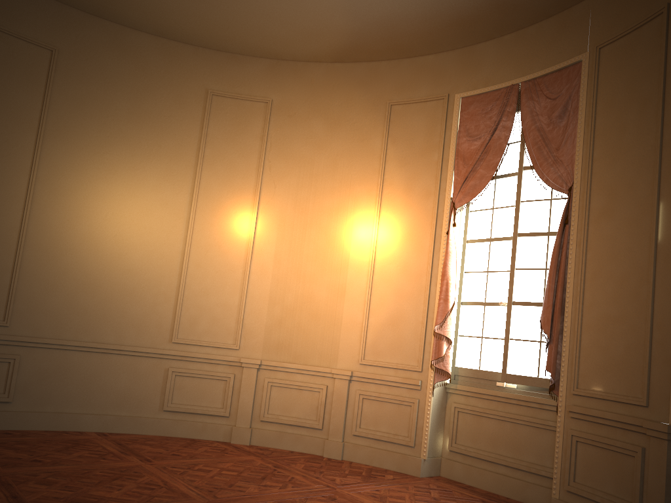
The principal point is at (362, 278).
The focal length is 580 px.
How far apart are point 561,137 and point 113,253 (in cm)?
452

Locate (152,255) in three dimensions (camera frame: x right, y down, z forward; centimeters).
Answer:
(-224, -24, 619)

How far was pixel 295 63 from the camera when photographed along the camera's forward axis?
6.59m

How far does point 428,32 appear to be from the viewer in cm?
570

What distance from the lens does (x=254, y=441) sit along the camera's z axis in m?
6.08

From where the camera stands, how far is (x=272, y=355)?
6200 millimetres

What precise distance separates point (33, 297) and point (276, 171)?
2761 mm

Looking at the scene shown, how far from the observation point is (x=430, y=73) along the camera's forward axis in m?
6.08

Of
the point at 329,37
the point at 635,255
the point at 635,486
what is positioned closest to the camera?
the point at 635,486

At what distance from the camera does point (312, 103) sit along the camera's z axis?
651cm

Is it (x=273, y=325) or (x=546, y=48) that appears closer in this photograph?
(x=546, y=48)

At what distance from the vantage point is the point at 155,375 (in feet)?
20.0

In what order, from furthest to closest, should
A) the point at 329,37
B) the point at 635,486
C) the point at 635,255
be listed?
1. the point at 329,37
2. the point at 635,255
3. the point at 635,486

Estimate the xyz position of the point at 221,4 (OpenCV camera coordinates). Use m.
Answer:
(-1.36, -2.64, 5.62)

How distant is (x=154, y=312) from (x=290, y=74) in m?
3.04

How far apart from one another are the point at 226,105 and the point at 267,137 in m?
0.58

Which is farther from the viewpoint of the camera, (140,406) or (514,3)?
(140,406)

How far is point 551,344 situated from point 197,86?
4.65 meters

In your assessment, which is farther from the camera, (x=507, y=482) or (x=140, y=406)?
(x=140, y=406)

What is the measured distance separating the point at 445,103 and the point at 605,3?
1.69 metres

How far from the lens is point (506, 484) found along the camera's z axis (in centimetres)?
503

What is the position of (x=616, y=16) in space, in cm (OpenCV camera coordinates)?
(201, -207, 459)

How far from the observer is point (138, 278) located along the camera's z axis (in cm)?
613
